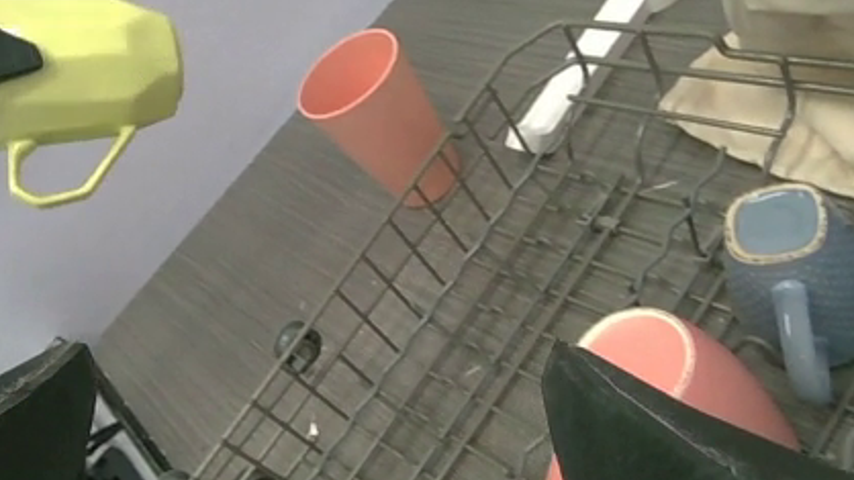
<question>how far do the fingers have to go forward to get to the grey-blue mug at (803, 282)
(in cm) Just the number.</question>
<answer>14.1</answer>
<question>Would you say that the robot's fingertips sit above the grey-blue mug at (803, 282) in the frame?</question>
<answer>No.</answer>
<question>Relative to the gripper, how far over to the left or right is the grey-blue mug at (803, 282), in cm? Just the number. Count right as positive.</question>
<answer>21.5</answer>
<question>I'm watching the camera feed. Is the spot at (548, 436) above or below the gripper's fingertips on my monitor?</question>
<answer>Below.</answer>
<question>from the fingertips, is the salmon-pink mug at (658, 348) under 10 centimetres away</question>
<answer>No.</answer>
